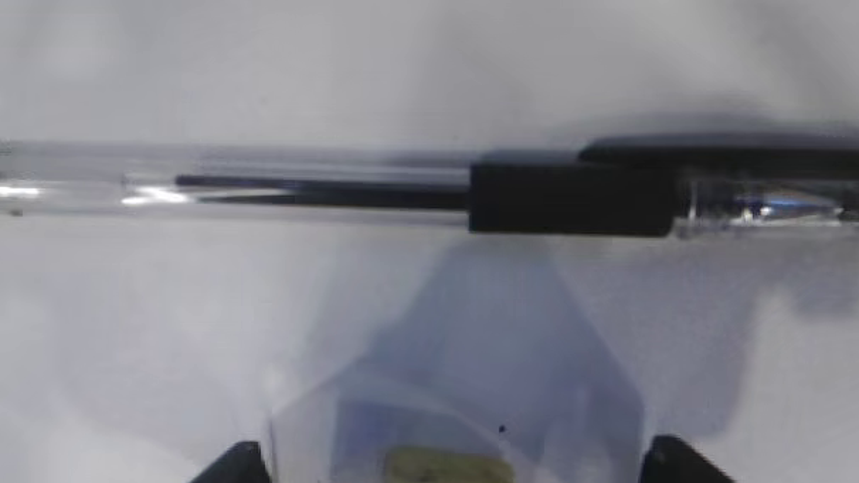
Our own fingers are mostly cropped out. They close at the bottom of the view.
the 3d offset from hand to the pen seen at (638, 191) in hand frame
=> Right by 2.7 centimetres, up by 4.7 centimetres, back by 0.2 centimetres
